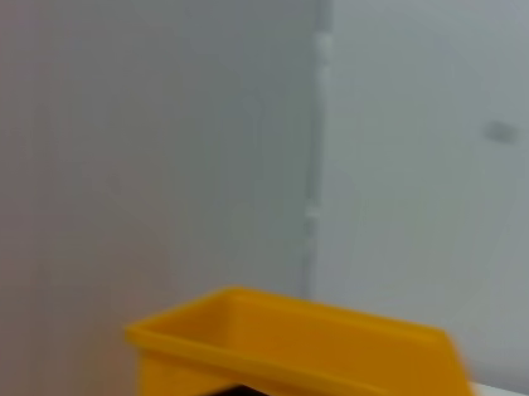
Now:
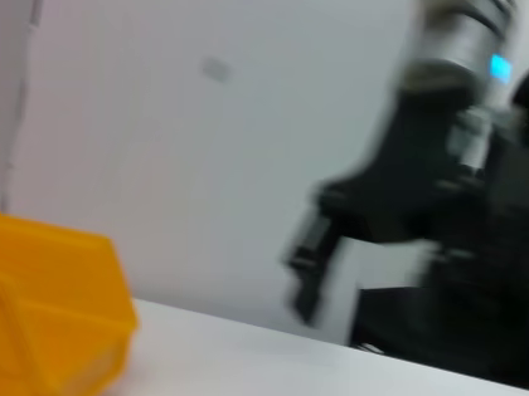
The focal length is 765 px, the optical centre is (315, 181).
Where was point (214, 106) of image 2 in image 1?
[507, 172]
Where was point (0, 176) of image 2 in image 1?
[305, 258]
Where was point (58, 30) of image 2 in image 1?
[347, 115]
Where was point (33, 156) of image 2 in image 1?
[332, 236]
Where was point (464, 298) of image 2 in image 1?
out of view
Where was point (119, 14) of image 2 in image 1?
[403, 92]
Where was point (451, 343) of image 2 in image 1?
out of view
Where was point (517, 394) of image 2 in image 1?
out of view
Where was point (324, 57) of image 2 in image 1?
out of view
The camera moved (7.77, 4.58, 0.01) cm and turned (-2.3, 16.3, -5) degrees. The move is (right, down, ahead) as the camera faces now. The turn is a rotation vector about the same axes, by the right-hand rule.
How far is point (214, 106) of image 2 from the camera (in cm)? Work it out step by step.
Match in image 1: (507, 172)
Lens distortion: small
With the camera's turn undone = (507, 172) rotated by (2.3, -16.3, 5) degrees = (287, 149)
Disparity in x = 287 - 214 = 73 px
Pixels from centre = 287 - 315 = -28 px
Depth = (focal length * move right - pixels from centre * move ahead) / disparity = (765 * 7.77 - (-28) * 0.01) / 73 = (5944.05 - (-0.28)) / 73 = 5944.33 / 73 = 81.4 cm
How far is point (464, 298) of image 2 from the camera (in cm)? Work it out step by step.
Match in image 1: out of view, so can't triangulate
Estimated depth ~ 225.5 cm
